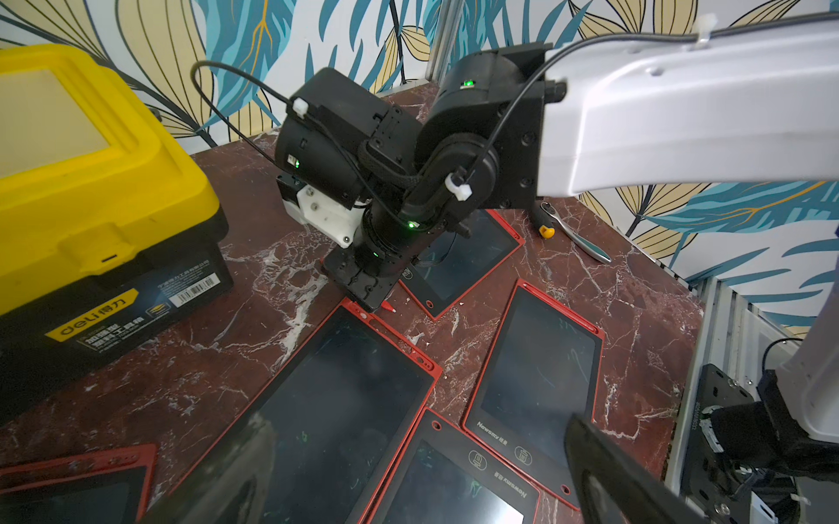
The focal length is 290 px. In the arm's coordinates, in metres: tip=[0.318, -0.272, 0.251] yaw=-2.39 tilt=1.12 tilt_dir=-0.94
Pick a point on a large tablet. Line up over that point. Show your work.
Large tablet: at (537, 380)
Spot straight below the gripper: (356, 469)
Error right in the picture ≈ 0.212 m
Error up in the picture ≈ 0.089 m
Picture right, in the arm's axes = (cos(yaw), sin(yaw)) = (cos(-2.39), sin(-2.39)) = (-0.731, -0.683)
Picture up, in the arm's axes = (-sin(yaw), cos(yaw)) = (0.683, -0.731)
Move = error right × picture right + error up × picture up = 0.212 × (-0.731, -0.683) + 0.089 × (0.683, -0.731) = (-0.094, -0.210) m
Goal = tip + move = (0.318, -0.272) + (-0.094, -0.210) = (0.224, -0.482) m
Length of the move = √((-0.094)² + (-0.210)²) = 0.230 m
Lined up before the move (within 0.02 m)? 0.230 ≥ 0.02, so no
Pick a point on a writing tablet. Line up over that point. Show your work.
Writing tablet: at (455, 263)
Spot straight below the gripper: (356, 469)
Error right in the picture ≈ 0.114 m
Error up in the picture ≈ 0.239 m
Picture right, in the arm's axes = (cos(yaw), sin(yaw)) = (cos(-2.39), sin(-2.39)) = (-0.731, -0.683)
Picture up, in the arm's axes = (-sin(yaw), cos(yaw)) = (0.683, -0.731)
Move = error right × picture right + error up × picture up = 0.114 × (-0.731, -0.683) + 0.239 × (0.683, -0.731) = (0.080, -0.253) m
Goal = tip + move = (0.318, -0.272) + (0.080, -0.253) = (0.398, -0.525) m
Length of the move = √(0.080² + (-0.253)²) = 0.265 m
Lined up before the move (within 0.02 m)? 0.265 ≥ 0.02, so no
